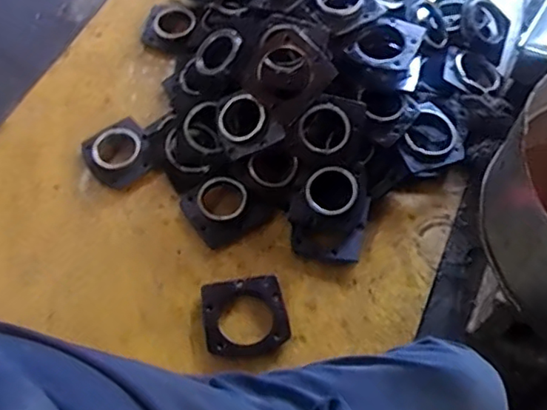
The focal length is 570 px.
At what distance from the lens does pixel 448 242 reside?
116.0 cm

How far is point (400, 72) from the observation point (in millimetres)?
1201

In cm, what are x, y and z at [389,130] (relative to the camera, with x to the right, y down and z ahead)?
(23.9, -15.3, 117.9)

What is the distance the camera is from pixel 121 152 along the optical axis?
127.7 centimetres

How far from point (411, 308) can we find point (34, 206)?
814mm

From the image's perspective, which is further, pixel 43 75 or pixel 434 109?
pixel 43 75

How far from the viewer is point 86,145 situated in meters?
1.291

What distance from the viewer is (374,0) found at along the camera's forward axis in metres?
1.248

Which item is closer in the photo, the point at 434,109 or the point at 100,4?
the point at 434,109

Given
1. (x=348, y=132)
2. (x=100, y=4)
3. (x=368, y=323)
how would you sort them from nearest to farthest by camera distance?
(x=368, y=323), (x=348, y=132), (x=100, y=4)

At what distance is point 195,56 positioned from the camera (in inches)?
52.17

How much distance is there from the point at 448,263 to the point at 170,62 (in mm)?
821

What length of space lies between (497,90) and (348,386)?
96.8 cm

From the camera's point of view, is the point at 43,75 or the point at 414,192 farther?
the point at 43,75

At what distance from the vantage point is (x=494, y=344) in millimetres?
1015

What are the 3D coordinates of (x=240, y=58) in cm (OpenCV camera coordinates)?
(-7.2, -32.1, 125.5)

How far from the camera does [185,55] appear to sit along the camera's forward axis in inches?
55.14

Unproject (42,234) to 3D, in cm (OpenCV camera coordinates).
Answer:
(-48.6, 6.3, 120.0)

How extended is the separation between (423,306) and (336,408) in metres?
0.739

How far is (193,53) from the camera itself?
4.495ft

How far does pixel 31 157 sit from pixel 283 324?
696 mm

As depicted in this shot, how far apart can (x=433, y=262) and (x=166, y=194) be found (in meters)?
0.571

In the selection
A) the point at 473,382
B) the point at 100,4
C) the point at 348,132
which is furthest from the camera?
the point at 100,4
